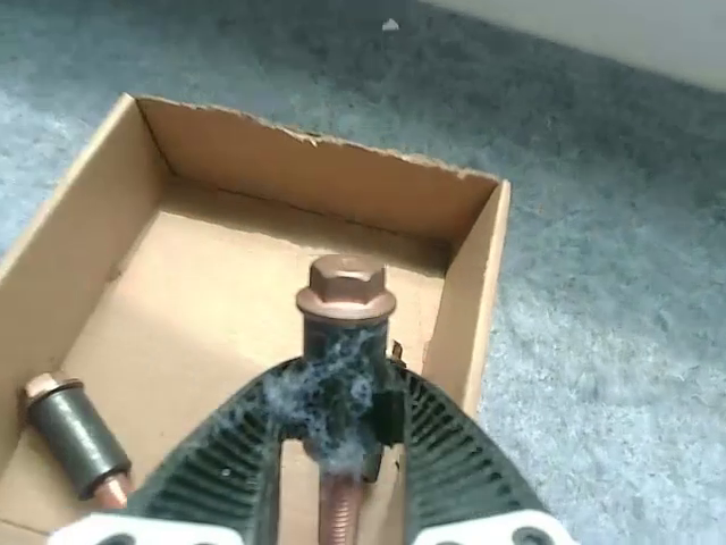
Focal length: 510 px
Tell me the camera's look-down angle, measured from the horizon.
~60°
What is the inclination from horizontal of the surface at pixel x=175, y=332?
~1°
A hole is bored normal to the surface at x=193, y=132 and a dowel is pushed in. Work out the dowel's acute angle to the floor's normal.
~90°
